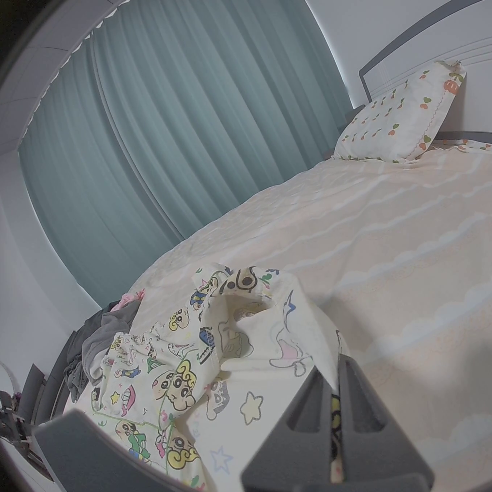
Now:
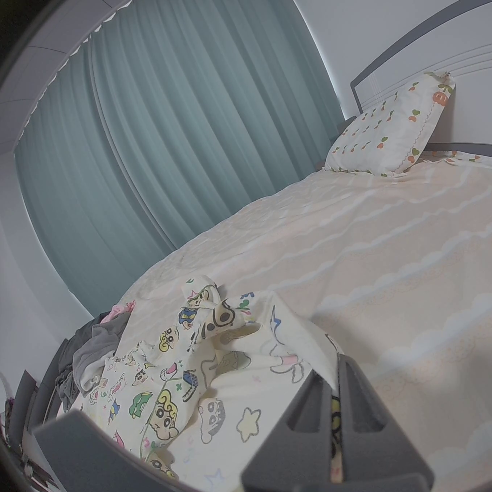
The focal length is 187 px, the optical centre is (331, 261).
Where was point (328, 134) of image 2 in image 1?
[336, 124]
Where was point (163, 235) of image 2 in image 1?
[172, 227]
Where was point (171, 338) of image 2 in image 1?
[180, 318]
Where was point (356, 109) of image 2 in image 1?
[365, 98]
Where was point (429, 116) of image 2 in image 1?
[440, 104]
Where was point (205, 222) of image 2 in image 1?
[213, 212]
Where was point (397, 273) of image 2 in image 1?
[416, 251]
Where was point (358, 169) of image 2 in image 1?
[369, 156]
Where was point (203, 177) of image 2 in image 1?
[210, 167]
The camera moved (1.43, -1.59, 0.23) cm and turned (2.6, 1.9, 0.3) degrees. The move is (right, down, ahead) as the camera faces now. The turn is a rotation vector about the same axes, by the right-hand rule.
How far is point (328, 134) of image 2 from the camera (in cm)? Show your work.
Match in image 1: (336, 124)
Lens distortion: too large to triangulate
Depth ≈ 130.3 cm
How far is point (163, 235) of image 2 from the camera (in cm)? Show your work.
Match in image 1: (172, 227)
Lens distortion: too large to triangulate
Depth ≈ 118.3 cm
